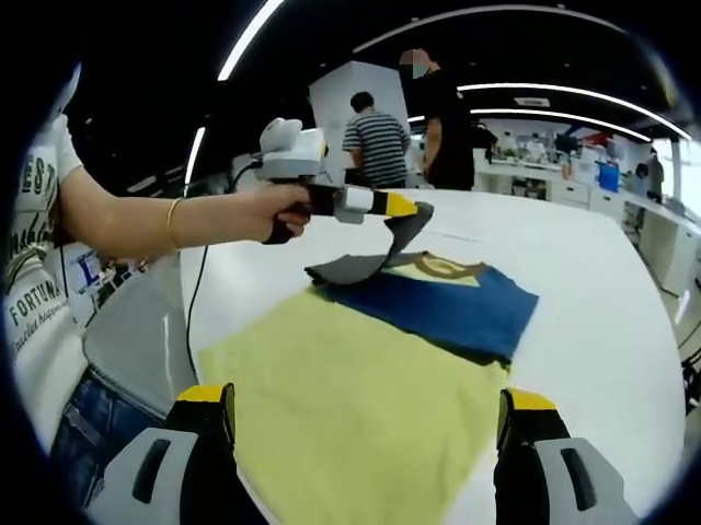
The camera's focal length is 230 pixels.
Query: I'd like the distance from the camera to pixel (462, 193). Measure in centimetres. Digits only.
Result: 96
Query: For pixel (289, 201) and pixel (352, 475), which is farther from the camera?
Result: pixel (289, 201)
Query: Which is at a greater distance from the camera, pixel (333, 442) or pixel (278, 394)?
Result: pixel (278, 394)
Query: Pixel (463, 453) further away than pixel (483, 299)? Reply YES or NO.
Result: NO
